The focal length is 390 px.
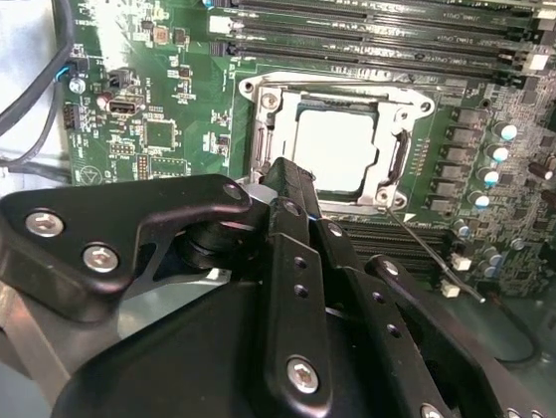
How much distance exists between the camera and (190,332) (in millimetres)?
70

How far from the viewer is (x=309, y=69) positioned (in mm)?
199

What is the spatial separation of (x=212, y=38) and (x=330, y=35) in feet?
0.19

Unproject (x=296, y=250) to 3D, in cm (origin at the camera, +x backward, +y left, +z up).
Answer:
(-9.8, -0.5, -1.0)

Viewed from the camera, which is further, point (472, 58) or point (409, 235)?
point (409, 235)

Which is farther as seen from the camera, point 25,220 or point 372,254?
point 372,254

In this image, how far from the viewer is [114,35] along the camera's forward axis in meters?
0.19

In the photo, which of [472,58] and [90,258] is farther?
[472,58]

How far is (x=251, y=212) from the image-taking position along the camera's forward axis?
0.12m

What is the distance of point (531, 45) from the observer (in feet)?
0.61

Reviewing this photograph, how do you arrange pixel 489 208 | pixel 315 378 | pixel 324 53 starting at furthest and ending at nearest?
pixel 489 208 → pixel 324 53 → pixel 315 378

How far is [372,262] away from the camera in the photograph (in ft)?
0.40

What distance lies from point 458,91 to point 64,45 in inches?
7.73

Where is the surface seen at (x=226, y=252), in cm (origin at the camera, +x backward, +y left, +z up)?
(-11.0, 1.5, -1.2)

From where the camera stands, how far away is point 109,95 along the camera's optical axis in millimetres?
193

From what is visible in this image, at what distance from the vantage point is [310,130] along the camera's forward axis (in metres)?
0.21

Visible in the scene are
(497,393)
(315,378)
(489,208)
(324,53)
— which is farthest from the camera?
(489,208)

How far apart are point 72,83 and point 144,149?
0.05 m

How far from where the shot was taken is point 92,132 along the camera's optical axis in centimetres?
21.1

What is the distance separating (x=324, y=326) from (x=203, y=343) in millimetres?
24

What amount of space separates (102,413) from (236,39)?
174 millimetres

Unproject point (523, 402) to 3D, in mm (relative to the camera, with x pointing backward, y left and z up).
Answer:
(-86, -53, -41)
